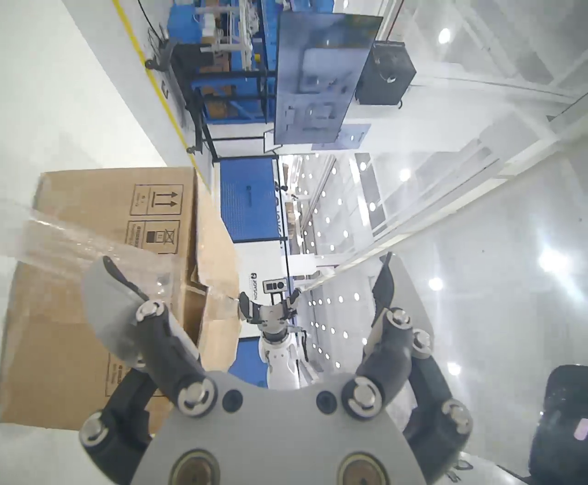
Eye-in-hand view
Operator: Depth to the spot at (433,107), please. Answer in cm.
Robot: 322.8
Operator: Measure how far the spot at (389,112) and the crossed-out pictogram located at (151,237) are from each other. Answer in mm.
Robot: 4004
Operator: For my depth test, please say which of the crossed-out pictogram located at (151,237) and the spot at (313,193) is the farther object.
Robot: spot at (313,193)
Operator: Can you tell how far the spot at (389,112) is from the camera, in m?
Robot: 3.197
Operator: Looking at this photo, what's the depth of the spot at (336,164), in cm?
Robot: 579.8
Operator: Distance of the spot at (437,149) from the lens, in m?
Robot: 3.703
